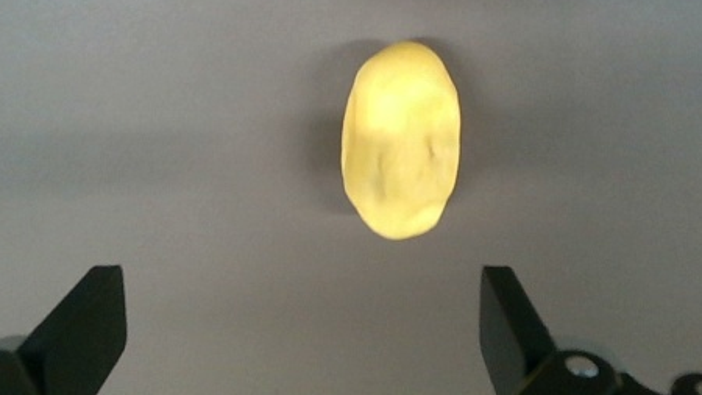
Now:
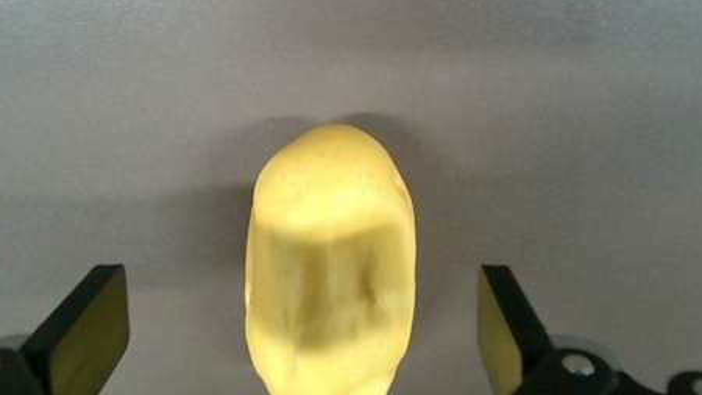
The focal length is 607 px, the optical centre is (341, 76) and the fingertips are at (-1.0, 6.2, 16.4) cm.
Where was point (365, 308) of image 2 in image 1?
[427, 159]
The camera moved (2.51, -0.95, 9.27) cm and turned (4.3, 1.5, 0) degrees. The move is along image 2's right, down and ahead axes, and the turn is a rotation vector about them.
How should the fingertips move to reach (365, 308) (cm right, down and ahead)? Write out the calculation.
In image 1: (427, 159)
Lens distortion: small
With the camera's turn undone = (427, 159) rotated by (-4.3, -1.5, 0) degrees = (412, 206)
Parallax in y = 206 - 308 = -102 px
Pixels from centre = 206 - 76 = 130 px
Depth = (focal length * move down - pixels from centre * move ahead) / parallax = (607 * (-0.95) - 130 * 9.27) / (-102) = (-576.65 - 1205.1) / (-102) = -1781.75 / (-102) = 17.5 cm
Right of the camera = (x - centre x) * depth / focal length = (365 - 341) * 17.5 / 607 = 0.7 cm
Down from the camera = (y - centre y) * depth / focal length = (308 - 76) * 17.5 / 607 = 6.7 cm
Offset = (right, down, depth) - fingertips = (0.7, 6.7, 17.5) - (-1.0, 6.2, 16.4) = (1.7, 0.5, 1.1) cm
Between the fingers? maybe
